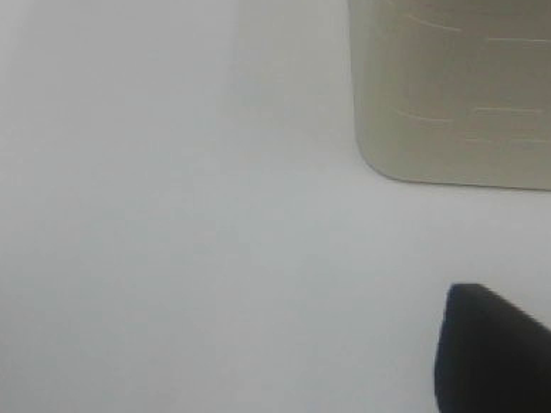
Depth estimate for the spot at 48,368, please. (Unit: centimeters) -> Judging by eye, the spot at 48,368 is 36.2 centimetres from the camera.
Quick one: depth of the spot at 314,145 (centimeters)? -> Judging by eye, the spot at 314,145 is 45.6 centimetres from the camera.
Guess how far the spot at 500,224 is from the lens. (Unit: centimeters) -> Looking through the camera, the spot at 500,224 is about 42.8 centimetres away.
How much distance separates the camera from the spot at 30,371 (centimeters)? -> From where the picture was taken, the spot at 30,371 is about 36.0 centimetres away.
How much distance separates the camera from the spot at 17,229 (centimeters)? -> Relative to the camera, the spot at 17,229 sits at a depth of 40.7 centimetres.
